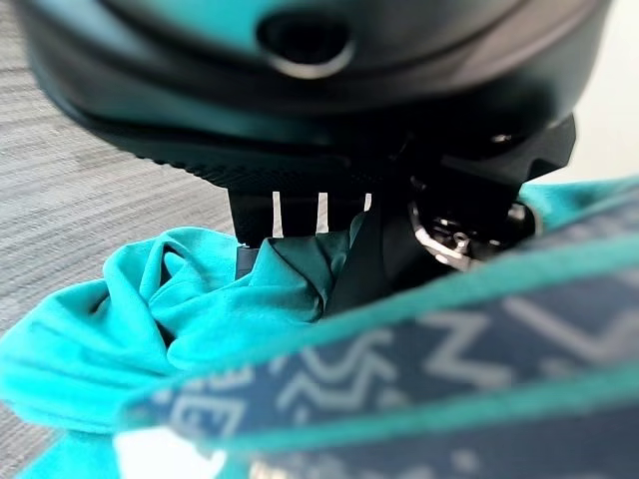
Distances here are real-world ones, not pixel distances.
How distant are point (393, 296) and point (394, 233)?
1.4 cm

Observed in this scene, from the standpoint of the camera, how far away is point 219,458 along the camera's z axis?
63 millimetres

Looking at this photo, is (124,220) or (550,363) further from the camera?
(124,220)

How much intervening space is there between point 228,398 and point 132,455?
0.182 feet

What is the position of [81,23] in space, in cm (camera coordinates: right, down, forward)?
(-3.3, -2.9, 3.8)

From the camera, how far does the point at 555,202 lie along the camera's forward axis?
81mm

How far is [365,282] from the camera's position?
0.07m

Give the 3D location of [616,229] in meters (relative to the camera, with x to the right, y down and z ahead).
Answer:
(0.053, -0.004, 0.057)

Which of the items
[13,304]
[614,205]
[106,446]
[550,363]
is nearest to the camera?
[550,363]

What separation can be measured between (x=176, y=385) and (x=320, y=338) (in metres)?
0.05

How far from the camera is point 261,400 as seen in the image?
0.195 feet

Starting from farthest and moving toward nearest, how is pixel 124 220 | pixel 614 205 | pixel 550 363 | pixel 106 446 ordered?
pixel 124 220
pixel 106 446
pixel 614 205
pixel 550 363

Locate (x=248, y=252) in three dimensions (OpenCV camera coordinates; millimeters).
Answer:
(-32, 1, 111)

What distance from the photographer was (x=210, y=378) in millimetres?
71

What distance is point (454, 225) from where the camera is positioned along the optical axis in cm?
6.5

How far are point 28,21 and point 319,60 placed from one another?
40 millimetres

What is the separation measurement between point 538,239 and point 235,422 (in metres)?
0.07

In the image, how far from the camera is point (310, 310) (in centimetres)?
9.5

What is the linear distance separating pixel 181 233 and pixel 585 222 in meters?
0.14

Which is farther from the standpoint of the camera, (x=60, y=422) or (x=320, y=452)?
(x=60, y=422)

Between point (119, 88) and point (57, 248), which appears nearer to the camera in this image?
point (119, 88)

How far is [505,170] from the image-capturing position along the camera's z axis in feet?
0.20

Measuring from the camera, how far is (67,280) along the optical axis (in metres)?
0.50
